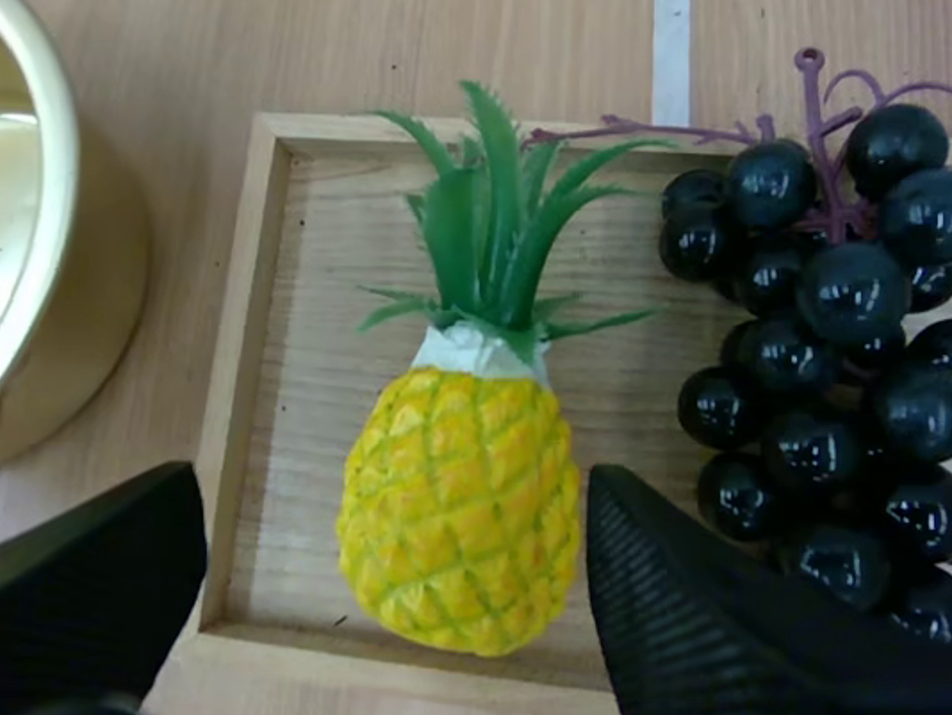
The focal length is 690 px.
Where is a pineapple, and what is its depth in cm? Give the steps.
Position in the image: (457, 526)
Edge pixels: (466, 651), (520, 153)
Apparent span = √((520 − 466)² + (651 − 153)²) = 501 px
Real span ≈ 10.9 cm
Distance from the camera = focal length × real span / apparent span = 690 × 10.9 / 501 = 15.0 cm
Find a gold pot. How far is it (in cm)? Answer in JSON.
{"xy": [25, 280], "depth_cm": 16.0}
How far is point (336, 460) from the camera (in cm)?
20.5
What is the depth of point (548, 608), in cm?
15.0
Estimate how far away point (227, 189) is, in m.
0.237
